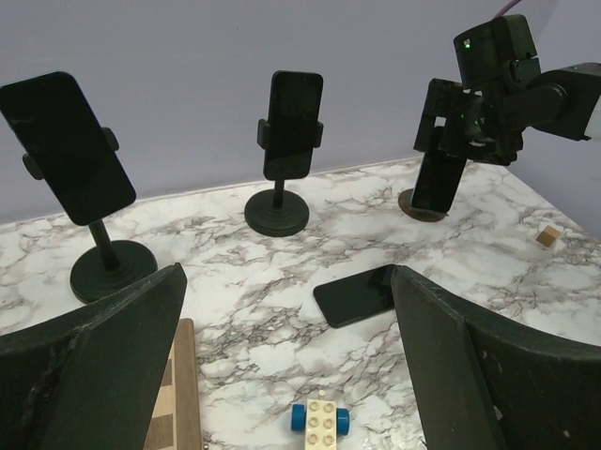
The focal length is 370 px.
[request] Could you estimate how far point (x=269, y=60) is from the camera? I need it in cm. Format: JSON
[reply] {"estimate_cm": 57.5}
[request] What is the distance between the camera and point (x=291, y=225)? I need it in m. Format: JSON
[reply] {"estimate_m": 0.611}
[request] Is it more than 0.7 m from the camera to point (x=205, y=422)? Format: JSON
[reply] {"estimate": false}
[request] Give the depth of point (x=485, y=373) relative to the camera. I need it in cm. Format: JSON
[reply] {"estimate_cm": 7.5}
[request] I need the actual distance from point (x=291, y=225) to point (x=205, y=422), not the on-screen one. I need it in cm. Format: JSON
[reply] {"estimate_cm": 31.7}
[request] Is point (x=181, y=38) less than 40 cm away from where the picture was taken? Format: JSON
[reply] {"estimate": false}
